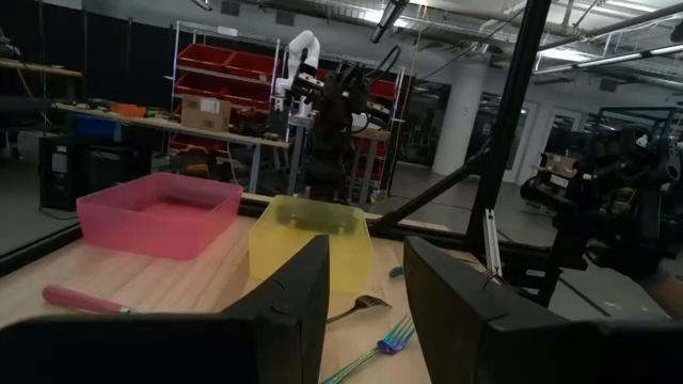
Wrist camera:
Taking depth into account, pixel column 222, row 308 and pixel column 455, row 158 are 16 feet apart.
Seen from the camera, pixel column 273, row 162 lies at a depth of 11 feet.
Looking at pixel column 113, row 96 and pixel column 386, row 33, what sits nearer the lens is pixel column 113, row 96.
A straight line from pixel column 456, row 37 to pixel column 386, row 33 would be 3 feet long.
